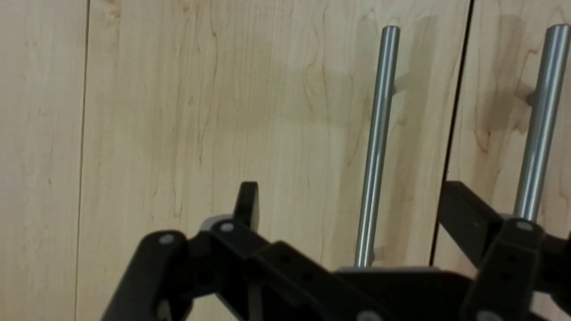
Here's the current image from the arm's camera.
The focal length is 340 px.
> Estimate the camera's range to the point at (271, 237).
approximately 11.6 inches
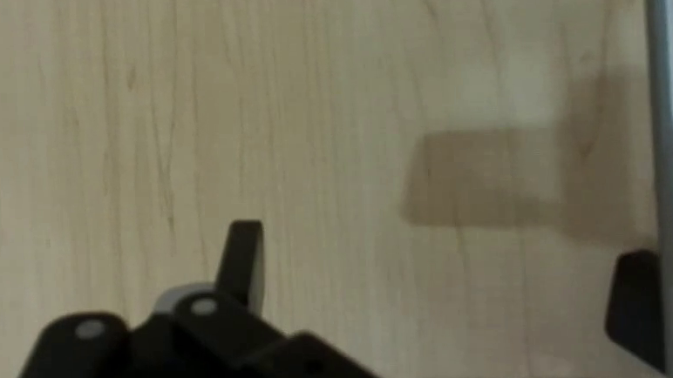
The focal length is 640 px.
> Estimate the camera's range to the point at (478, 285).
approximately 6.6 inches
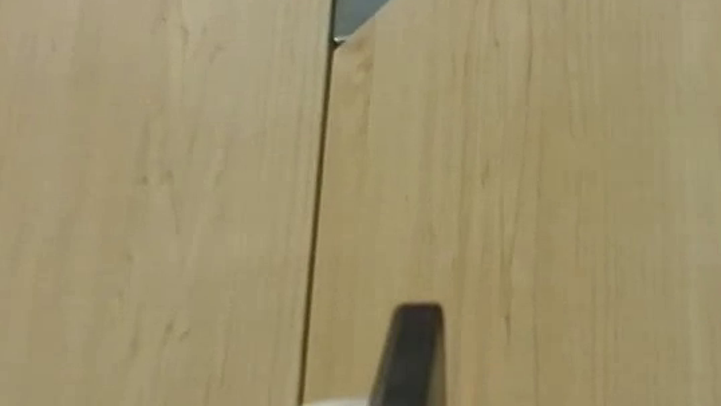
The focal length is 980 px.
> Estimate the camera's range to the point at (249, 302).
approximately 18.9 inches
